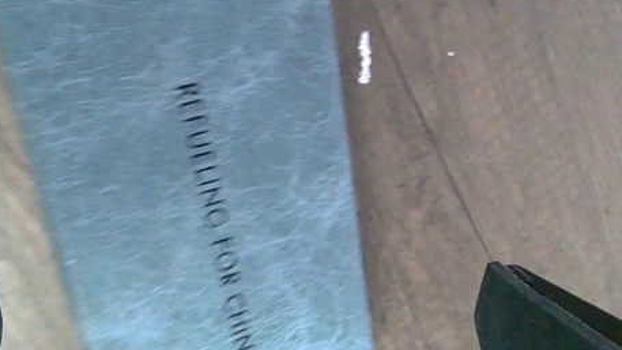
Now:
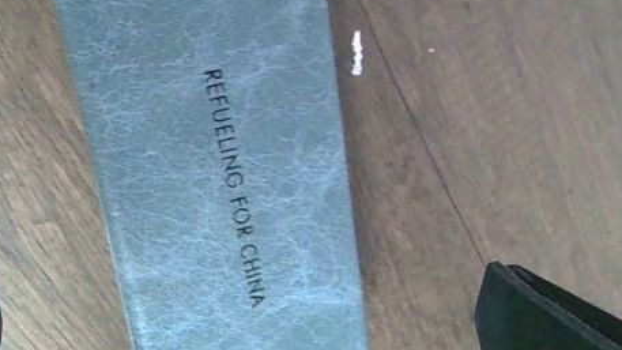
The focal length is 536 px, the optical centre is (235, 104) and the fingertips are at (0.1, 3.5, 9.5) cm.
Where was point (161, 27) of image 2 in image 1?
[120, 32]
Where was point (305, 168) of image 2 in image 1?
[304, 201]
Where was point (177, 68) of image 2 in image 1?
[142, 83]
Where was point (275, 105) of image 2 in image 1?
[266, 126]
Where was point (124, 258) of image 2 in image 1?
[81, 315]
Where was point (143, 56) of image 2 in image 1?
[98, 68]
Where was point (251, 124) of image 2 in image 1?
[236, 150]
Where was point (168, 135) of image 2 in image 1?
[132, 165]
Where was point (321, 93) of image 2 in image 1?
[323, 110]
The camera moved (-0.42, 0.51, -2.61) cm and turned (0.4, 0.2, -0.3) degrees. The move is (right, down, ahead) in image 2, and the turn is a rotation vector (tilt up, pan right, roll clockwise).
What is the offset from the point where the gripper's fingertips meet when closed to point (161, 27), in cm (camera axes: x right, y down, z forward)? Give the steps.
Same point in image 1: (120, 32)
Lens distortion: small
Without the rotation = (120, 32) rotated by (-0.4, -0.2, 0.3) degrees = (119, 35)
Shift in x = 119 − 161 = -42 px
Pixels from centre = 119 − 235 = -116 px
Depth = (focal length × move right − pixels from centre × move ahead) / shift = (536 × (-0.42) − (-116) × (-2.61)) / (-42) = (-225.12 − 302.76) / (-42) = -527.88 / (-42) = 12.6 cm
Right of the camera = (x − centre x) × depth / focal length = (161 − 235) × 12.6 / 536 = -1.7 cm
Down from the camera = (y − centre y) × depth / focal length = (27 − 104) × 12.6 / 536 = -1.8 cm
Offset = (right, down, depth) − fingertips = (-1.7, -1.8, 12.6) − (0.1, 3.5, 9.5) = (-1.8, -5.3, 3.1) cm
Would the fingertips close on that exact spot? no
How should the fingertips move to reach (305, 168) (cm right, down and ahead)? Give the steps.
Same point in image 1: (304, 201)
Lens distortion: small
Without the rotation = (304, 201) rotated by (-0.4, -0.2, 0.3) degrees = (302, 205)
Shift in y = 205 − 168 = 37 px
Pixels from centre = 205 − 104 = 101 px
Depth = (focal length × move down − pixels from centre × move ahead) / shift = (536 × 0.51 − 101 × (-2.61)) / 37 = (273.36 − (-263.61)) / 37 = 536.97 / 37 = 14.5 cm
Right of the camera = (x − centre x) × depth / focal length = (305 − 235) × 14.5 / 536 = 1.9 cm
Down from the camera = (y − centre y) × depth / focal length = (168 − 104) × 14.5 / 536 = 1.7 cm
Offset = (right, down, depth) − fingertips = (1.9, 1.7, 14.5) − (0.1, 3.5, 9.5) = (1.8, -1.8, 5.0) cm
Would the fingertips close on that exact spot? no
